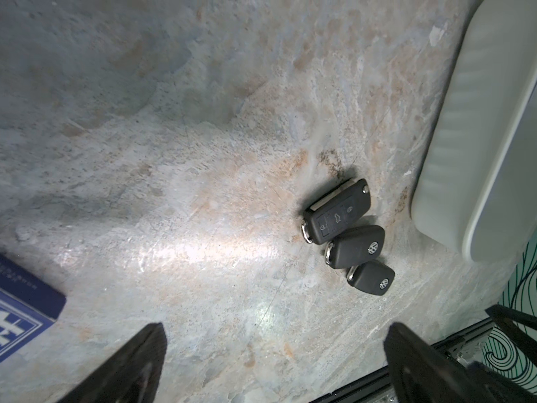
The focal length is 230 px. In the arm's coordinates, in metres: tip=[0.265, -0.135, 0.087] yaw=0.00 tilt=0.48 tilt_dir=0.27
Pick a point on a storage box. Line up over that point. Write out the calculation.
Storage box: pixel (7, 305)
Going straight down, the gripper lands at: (223, 245)
Gap right in the picture ≈ -0.102 m
Gap up in the picture ≈ 0.007 m (as if seen from straight overhead; perspective puts the point's pixel below the landing spot)
Picture right, in the arm's axes = (cos(yaw), sin(yaw)) = (cos(0.00), sin(0.00)) = (1.000, 0.000)
Picture up, in the arm's axes = (-sin(yaw), cos(yaw)) = (0.000, 1.000)
Move = gap right × picture right + gap up × picture up = -0.102 × (1.000, 0.000) + 0.007 × (0.000, 1.000) = (-0.102, 0.007) m
Target = tip + move = (0.265, -0.135) + (-0.102, 0.007) = (0.163, -0.128) m
Distance to move = √((-0.102)² + 0.007²) = 0.102 m
Lined up before moving (within 0.02 m)? 0.102 ≥ 0.02, so no
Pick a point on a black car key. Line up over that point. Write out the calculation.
Black car key: pixel (329, 216)
Going straight down, the gripper lands at: (223, 245)
Gap right in the picture ≈ 0.080 m
Gap up in the picture ≈ 0.012 m
Picture right, in the arm's axes = (cos(yaw), sin(yaw)) = (cos(0.00), sin(0.00)) = (1.000, 0.000)
Picture up, in the arm's axes = (-sin(yaw), cos(yaw)) = (0.000, 1.000)
Move = gap right × picture right + gap up × picture up = 0.080 × (1.000, 0.000) + 0.012 × (0.000, 1.000) = (0.080, 0.012) m
Target = tip + move = (0.265, -0.135) + (0.080, 0.012) = (0.345, -0.123) m
Distance to move = √(0.080² + 0.012²) = 0.081 m
Lined up before moving (within 0.02 m)? 0.081 ≥ 0.02, so no
